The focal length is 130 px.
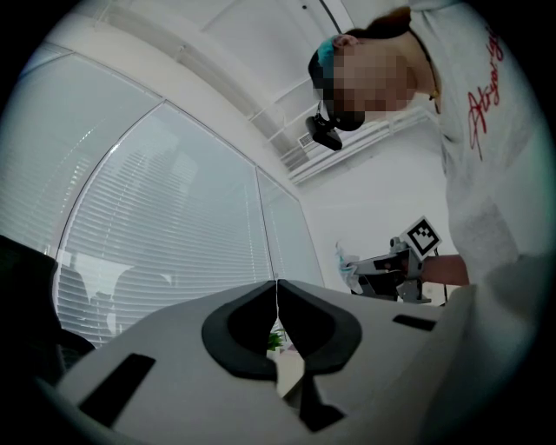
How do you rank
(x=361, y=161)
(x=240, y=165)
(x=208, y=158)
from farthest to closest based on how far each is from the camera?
(x=361, y=161)
(x=240, y=165)
(x=208, y=158)

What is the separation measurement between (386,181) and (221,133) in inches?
94.01

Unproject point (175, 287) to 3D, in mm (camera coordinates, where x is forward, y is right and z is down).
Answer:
(401, -399, 260)

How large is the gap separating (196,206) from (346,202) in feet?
6.890

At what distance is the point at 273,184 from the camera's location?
1601 mm

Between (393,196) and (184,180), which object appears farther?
(393,196)

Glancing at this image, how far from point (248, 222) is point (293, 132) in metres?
2.054

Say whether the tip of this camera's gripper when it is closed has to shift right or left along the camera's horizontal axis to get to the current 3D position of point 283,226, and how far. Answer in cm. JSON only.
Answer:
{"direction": "right", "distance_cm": 5.8}

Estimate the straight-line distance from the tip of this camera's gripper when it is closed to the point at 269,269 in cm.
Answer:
86.3

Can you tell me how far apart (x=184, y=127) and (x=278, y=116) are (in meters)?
1.586

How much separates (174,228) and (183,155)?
48.3 centimetres

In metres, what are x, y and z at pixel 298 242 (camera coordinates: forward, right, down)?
(1.520, 0.249, 0.253)

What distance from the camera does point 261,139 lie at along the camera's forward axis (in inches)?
76.02

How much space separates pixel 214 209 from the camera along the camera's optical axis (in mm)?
729

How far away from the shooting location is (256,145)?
1670mm

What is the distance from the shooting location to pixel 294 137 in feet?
7.192

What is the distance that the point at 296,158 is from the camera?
2411mm

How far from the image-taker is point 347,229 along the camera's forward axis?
1.860m

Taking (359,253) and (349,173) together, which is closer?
(359,253)

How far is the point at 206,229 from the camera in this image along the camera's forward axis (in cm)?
63.7

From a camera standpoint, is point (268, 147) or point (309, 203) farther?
point (309, 203)

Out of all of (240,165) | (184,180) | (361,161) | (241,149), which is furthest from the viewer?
(361,161)

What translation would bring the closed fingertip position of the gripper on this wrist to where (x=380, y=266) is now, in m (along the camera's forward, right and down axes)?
(0.101, 0.194, 0.037)

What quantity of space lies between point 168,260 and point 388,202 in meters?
2.471

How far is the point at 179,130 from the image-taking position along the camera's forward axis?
0.665 m

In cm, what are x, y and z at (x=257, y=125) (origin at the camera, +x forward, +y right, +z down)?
(198.1, -34.6, -166.9)

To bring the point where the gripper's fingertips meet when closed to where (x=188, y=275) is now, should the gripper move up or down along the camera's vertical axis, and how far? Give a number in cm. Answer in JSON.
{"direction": "down", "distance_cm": 18.2}
